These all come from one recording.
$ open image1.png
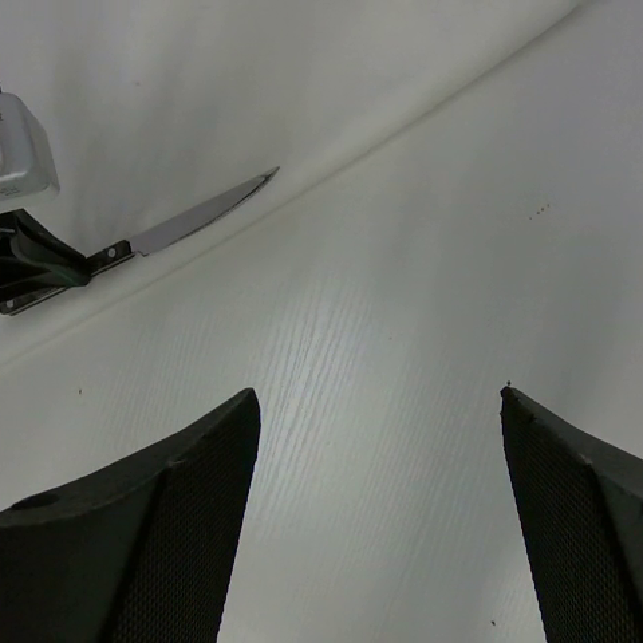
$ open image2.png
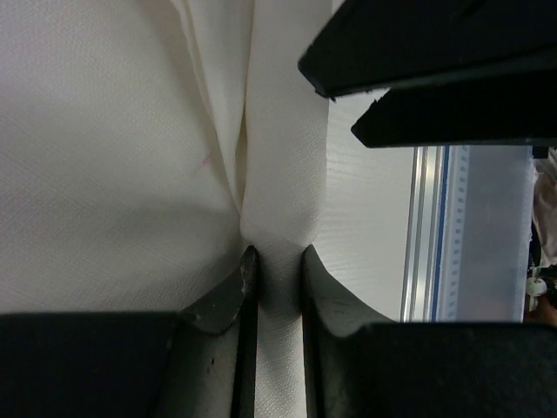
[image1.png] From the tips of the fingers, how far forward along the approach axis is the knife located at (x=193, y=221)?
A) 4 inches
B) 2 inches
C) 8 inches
C
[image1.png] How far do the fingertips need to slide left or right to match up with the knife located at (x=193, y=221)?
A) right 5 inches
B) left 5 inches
B
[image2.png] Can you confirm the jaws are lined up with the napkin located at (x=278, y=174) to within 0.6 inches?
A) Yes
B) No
B
